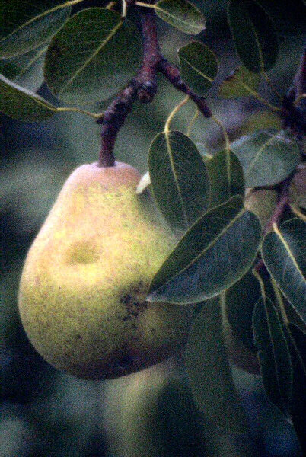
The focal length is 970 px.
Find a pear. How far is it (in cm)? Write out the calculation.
Location: (100, 279)
Edge pixels: (97, 164), (100, 378)
Apparent size = sqrt((100 - 97)**2 + (378 - 164)**2) = 214 px
True size ~ 9.1 cm
Distance from the camera = focal length * true size / apparent size = 970 * 9.1 / 214 = 41.2 cm
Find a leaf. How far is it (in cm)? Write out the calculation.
Location: (212, 370)
Edge pixels: (203, 305), (227, 431)
Apparent size = sqrt((227 - 203)**2 + (431 - 305)**2) = 128 px
True size ~ 5.7 cm
Distance from the camera = focal length * true size / apparent size = 970 * 5.7 / 128 = 43.2 cm
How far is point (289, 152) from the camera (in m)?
0.432
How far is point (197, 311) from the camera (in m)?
0.422
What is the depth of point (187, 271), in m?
0.385
